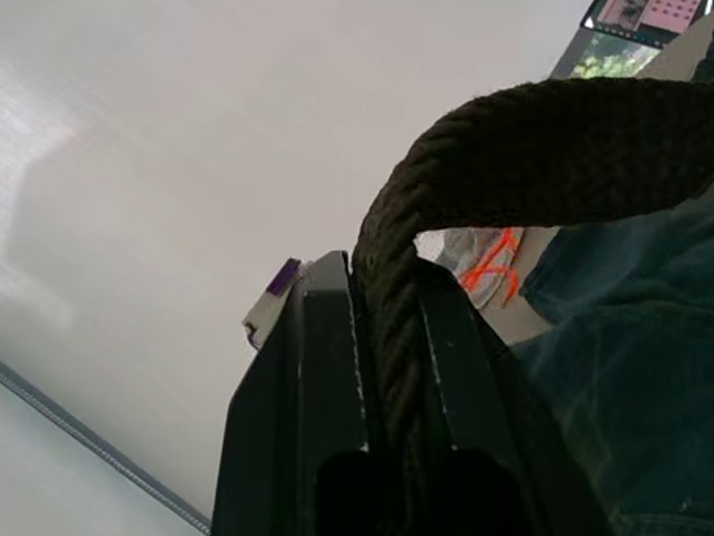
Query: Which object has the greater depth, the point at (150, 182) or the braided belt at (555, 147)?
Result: point at (150, 182)
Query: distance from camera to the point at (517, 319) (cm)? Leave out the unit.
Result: 52.1
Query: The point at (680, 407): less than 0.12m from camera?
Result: nope
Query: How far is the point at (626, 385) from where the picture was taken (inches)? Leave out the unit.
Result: 12.2
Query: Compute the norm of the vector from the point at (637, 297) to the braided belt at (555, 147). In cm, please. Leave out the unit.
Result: 26.8
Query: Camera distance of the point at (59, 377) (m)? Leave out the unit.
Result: 0.752
